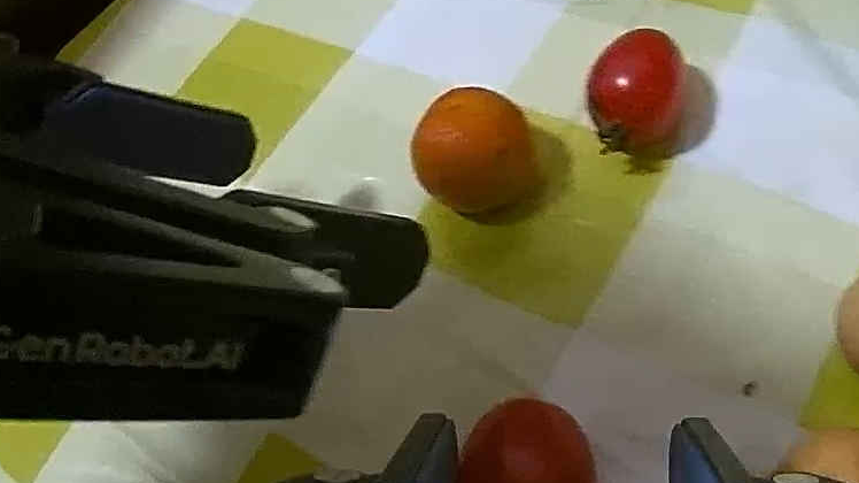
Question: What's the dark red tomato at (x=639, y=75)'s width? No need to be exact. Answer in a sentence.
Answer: It's about 1 inch across.

